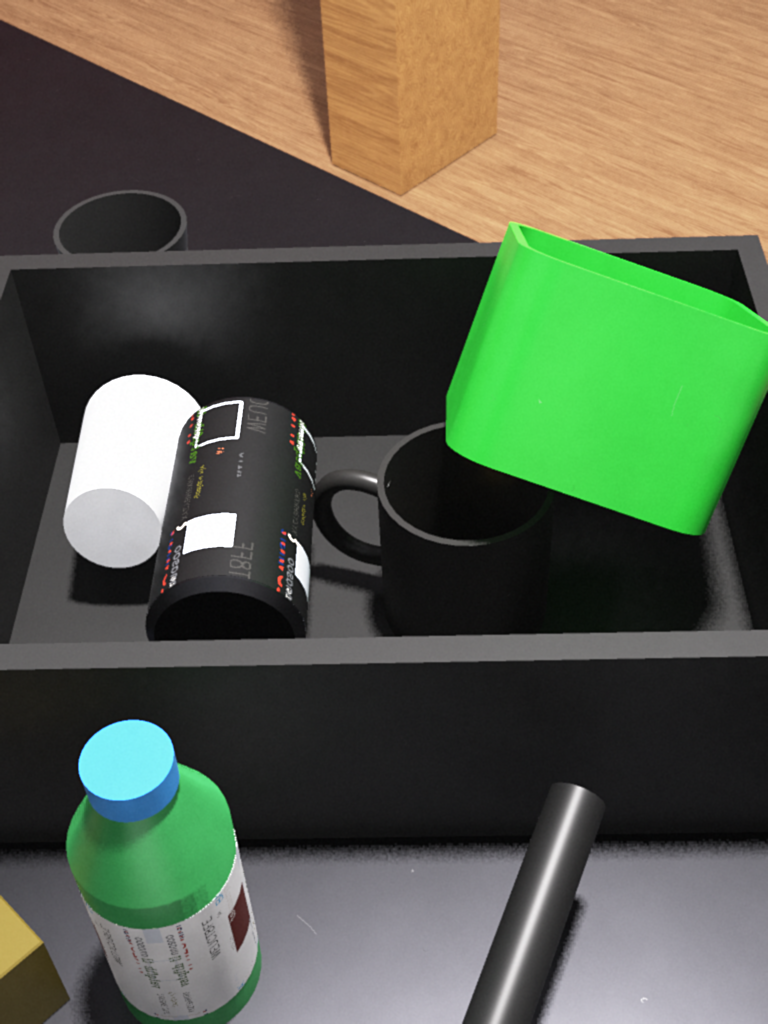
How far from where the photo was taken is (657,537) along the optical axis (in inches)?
26.61

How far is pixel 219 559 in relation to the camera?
534 mm

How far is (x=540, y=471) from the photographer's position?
1.748ft

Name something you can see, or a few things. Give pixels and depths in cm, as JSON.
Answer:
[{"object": "bottle", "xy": [163, 880], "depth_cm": 43.5}, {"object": "mug", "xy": [443, 568], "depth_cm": 57.6}]

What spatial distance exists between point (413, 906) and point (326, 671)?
123mm

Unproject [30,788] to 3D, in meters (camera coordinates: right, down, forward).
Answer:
(-0.143, 0.112, 0.540)

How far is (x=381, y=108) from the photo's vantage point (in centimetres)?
219.3

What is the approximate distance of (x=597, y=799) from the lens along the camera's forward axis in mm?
492

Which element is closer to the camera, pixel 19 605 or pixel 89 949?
pixel 89 949

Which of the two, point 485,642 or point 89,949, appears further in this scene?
point 89,949

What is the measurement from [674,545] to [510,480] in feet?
0.329

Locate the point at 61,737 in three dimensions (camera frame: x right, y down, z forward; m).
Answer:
(-0.124, 0.087, 0.514)

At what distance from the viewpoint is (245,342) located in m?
0.690

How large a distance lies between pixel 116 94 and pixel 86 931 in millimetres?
691

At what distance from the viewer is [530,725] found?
1.662ft

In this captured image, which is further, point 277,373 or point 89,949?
point 277,373

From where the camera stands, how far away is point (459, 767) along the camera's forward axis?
527 mm

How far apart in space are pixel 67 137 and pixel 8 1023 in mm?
677
